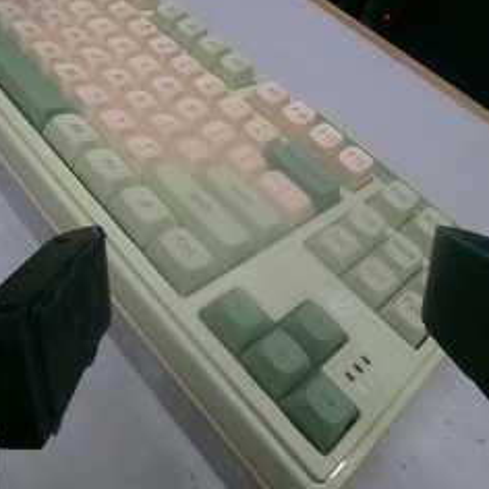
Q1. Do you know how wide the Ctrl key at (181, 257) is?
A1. 2.2 centimetres

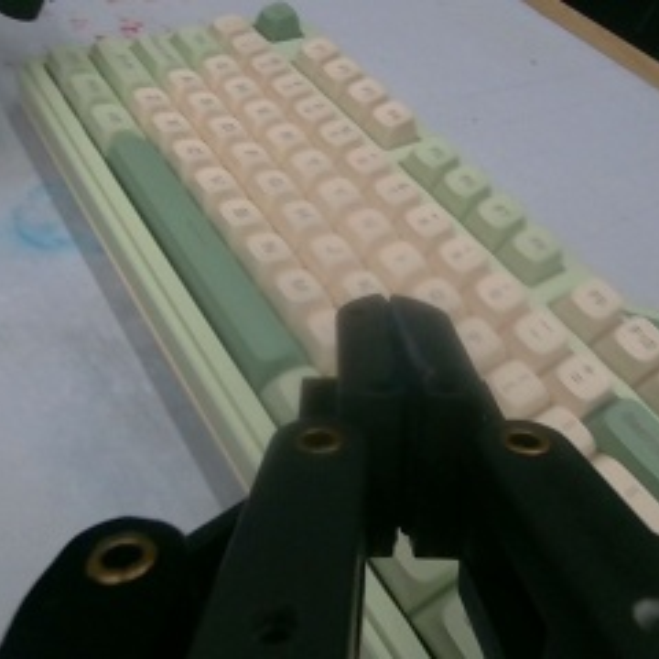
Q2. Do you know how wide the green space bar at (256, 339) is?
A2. 1.7 centimetres

